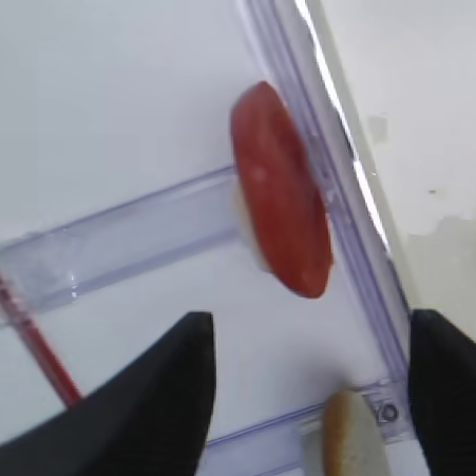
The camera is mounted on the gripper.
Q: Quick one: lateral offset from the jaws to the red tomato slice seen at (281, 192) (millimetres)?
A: 10 millimetres left
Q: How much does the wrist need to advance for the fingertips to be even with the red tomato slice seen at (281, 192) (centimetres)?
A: About 6.9 centimetres
